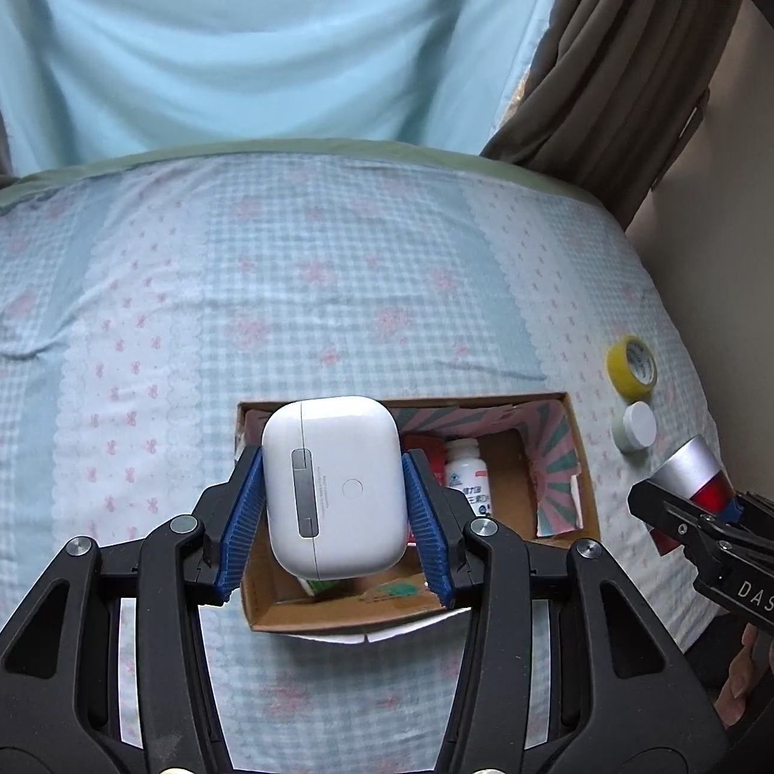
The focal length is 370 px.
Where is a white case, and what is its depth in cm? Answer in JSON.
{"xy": [353, 490], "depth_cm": 9.7}
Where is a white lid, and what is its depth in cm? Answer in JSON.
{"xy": [637, 417], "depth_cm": 37.8}
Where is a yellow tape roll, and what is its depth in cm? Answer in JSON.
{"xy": [634, 377], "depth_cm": 40.9}
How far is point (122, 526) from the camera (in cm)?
28.7
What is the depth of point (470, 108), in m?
0.732
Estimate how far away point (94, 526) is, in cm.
27.9
